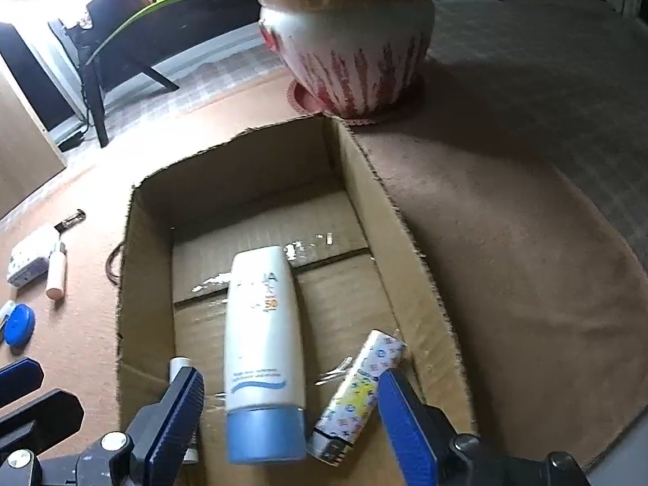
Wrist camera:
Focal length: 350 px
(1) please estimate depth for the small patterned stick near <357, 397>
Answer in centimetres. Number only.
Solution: 18.4
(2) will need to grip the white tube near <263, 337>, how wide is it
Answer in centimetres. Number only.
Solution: 4.7
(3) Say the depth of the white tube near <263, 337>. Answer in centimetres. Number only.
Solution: 19.7
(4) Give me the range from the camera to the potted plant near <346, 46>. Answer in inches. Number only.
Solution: 8.8
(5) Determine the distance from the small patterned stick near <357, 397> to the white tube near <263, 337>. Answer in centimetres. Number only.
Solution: 6.3
